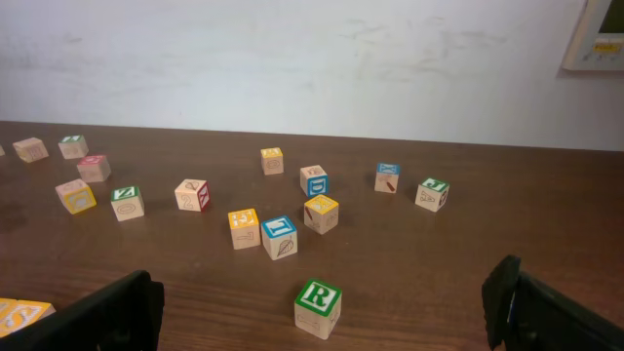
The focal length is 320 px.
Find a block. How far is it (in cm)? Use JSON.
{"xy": [319, 298], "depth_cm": 25.8}
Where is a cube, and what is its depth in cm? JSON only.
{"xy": [244, 218], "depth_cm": 35.0}
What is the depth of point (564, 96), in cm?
54.3
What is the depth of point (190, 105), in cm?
63.2
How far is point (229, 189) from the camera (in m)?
0.459
